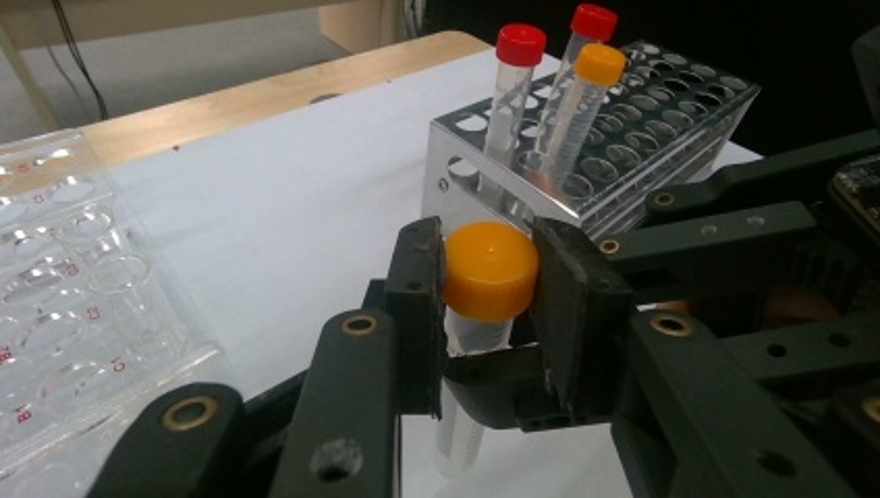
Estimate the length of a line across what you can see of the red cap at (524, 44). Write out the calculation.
True size ≈ 2.1 cm
Opposite edges: (497, 44), (544, 44)
Size in the image = 544 - 497 = 47 px
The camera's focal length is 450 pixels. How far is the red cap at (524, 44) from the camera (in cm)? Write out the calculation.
Distance from the camera = focal length × true size / size in the image = 450 × 2.1 / 47 = 20.1 cm
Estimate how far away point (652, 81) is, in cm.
31.6
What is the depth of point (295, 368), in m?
0.220
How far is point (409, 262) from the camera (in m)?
0.086
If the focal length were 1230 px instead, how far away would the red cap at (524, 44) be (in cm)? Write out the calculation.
Distance from the camera = focal length × true size / size in the image = 1230 × 2.1 / 47 = 55.0 cm
